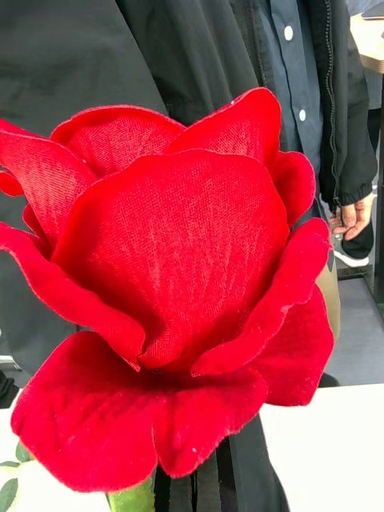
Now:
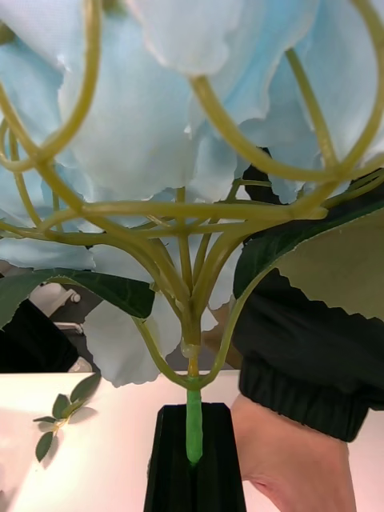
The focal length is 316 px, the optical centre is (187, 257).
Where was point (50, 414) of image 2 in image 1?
[12, 457]
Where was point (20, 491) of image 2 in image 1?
out of view
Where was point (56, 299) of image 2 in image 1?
out of view
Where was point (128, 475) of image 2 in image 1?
out of view
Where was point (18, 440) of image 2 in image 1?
out of view
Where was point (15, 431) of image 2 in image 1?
out of view
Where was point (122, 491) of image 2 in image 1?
out of view
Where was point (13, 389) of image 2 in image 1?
out of view
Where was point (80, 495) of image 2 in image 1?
out of view
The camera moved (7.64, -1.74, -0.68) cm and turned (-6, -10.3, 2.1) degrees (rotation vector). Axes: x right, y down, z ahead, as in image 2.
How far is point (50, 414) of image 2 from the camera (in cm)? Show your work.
Match in image 1: (12, 457)
Lens distortion: too large to triangulate
Estimated depth ≈ 54.6 cm
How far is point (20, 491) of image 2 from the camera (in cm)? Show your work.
Match in image 1: out of view, so can't triangulate
Estimated depth ≈ 46.2 cm
